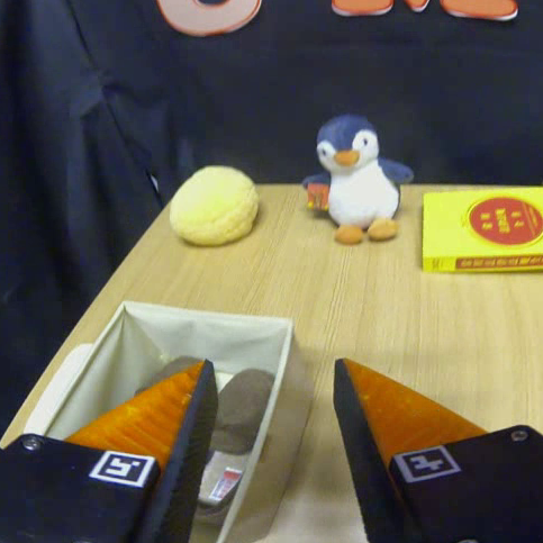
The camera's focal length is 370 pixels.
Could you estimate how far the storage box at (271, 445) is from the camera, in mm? The camera is 226 mm from the storage box at (271, 445).
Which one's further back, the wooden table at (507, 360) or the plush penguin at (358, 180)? The plush penguin sits farther back.
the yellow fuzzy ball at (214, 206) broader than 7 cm yes
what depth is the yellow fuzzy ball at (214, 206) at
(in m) It's 0.617 m away.
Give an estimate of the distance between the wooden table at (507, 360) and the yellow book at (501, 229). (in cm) 22.9 cm
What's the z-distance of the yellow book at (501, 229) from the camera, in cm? It's about 48.7 cm away.
